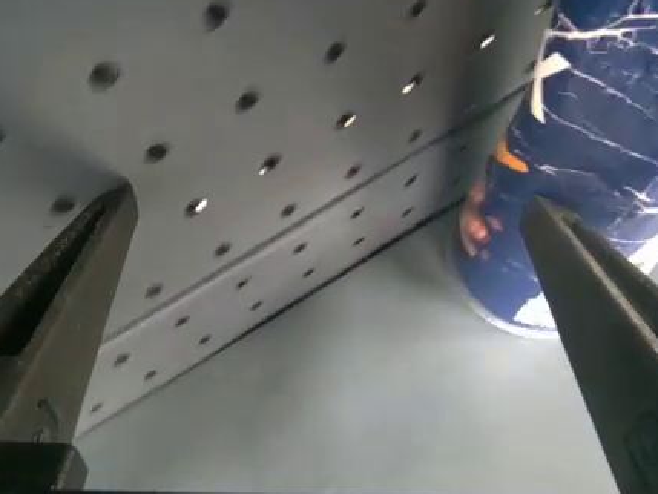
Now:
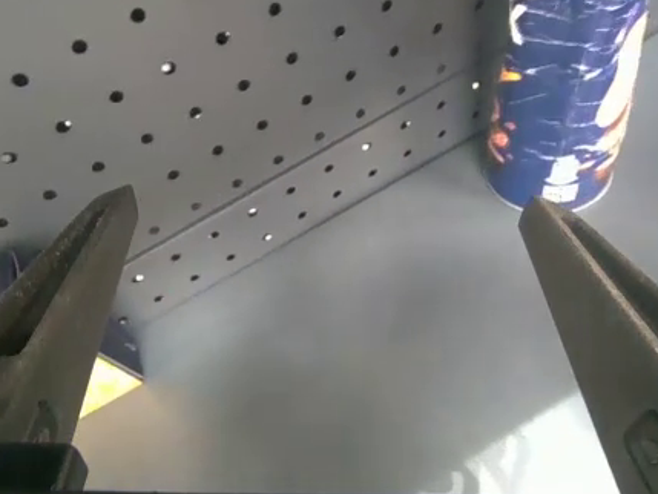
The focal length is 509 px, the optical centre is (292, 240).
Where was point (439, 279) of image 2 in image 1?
[405, 449]
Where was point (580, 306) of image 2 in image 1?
on the gripper
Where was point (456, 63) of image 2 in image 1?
[436, 126]
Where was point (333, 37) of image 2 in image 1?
[234, 112]
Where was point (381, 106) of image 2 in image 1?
[320, 197]
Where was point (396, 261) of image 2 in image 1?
[342, 414]
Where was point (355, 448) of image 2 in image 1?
out of view
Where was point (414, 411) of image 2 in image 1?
out of view
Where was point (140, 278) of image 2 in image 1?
out of view
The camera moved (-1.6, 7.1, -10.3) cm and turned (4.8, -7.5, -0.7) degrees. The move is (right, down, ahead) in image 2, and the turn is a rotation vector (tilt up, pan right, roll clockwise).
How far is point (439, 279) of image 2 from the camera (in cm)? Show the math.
Match in image 1: (405, 449)
Lens distortion: small
Without the rotation = (405, 449) rotated by (-4.8, 7.5, 0.7) degrees = (481, 512)
Disparity in y = 512 - 279 = 233 px
Pixels from centre = 512 - 240 = 272 px
Depth = (focal length * move down - pixels from centre * move ahead) / disparity = (509 * 7.1 - 272 * (-10.3)) / 233 = (3613.9 - (-2801.6)) / 233 = 6415.5 / 233 = 27.5 cm
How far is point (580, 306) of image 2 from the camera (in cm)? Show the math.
Match in image 1: it moves with the camera, so can't triangulate
Estimated depth ≈ 10.0 cm
